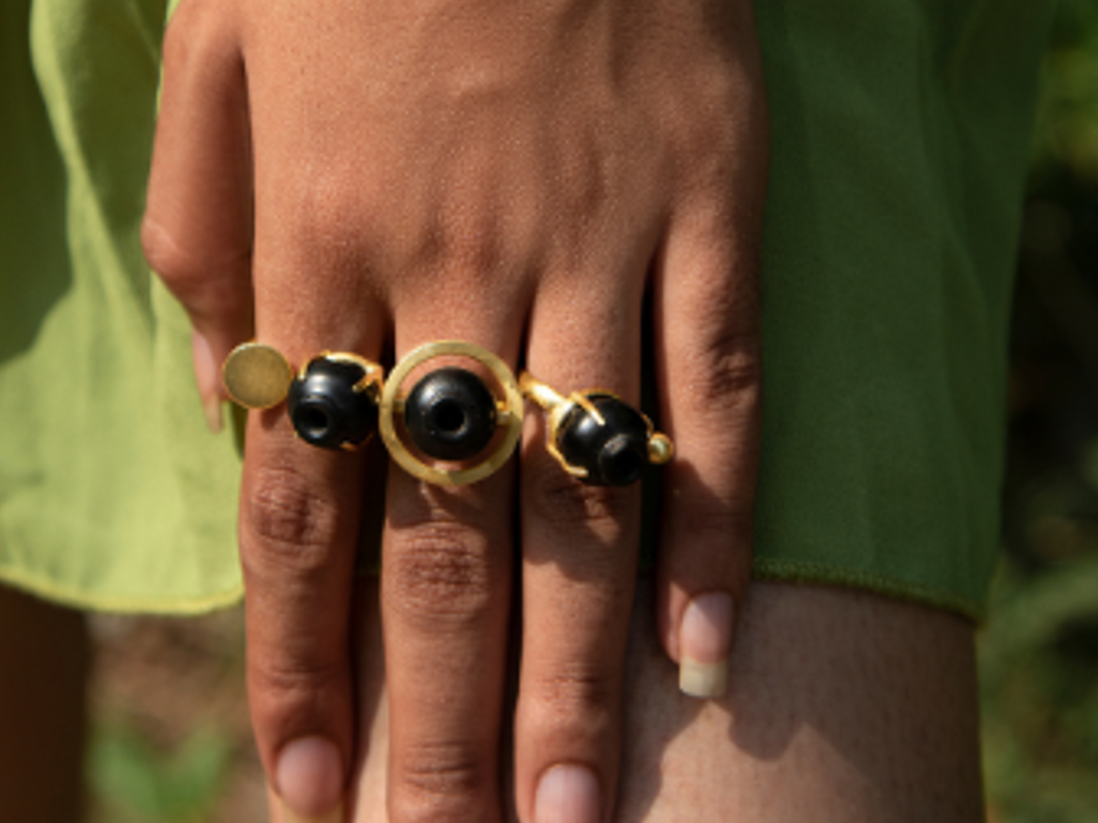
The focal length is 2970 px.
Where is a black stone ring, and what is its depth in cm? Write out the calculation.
Pixel: (308, 393)
Endpoints: (223, 364), (374, 416)
Apparent span = √((374 - 223)² + (416 - 364)²) = 160 px
Physical span ≈ 2.4 cm
Distance = focal length · physical span / apparent span = 2970 · 2.4 / 160 = 44.5 cm
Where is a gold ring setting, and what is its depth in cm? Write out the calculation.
Pixel: (446, 413)
Endpoints: (223, 377), (671, 449)
Apparent span = √((671 - 223)² + (449 - 377)²) = 454 px
Physical span ≈ 6.6 cm
Distance = focal length · physical span / apparent span = 2970 · 6.6 / 454 = 43.2 cm
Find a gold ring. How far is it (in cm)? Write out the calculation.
Pixel: (501, 413)
Endpoints: (406, 354), (495, 471)
Apparent span = √((495 - 406)² + (471 - 354)²) = 147 px
Physical span ≈ 2.1 cm
Distance = focal length · physical span / apparent span = 2970 · 2.1 / 147 = 42.4 cm
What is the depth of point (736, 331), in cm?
43.9
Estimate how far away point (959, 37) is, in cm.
50.1
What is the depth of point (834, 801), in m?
0.434
